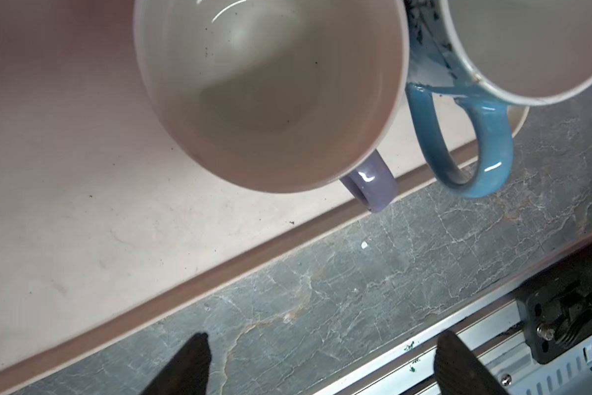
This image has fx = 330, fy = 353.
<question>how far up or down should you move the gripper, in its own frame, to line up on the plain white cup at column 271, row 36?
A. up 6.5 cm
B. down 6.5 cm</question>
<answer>A</answer>
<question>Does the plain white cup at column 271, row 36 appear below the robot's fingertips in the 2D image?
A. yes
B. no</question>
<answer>B</answer>
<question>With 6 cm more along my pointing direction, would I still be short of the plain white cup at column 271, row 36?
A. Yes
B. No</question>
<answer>A</answer>
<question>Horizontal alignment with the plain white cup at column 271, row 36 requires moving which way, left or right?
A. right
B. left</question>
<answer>B</answer>
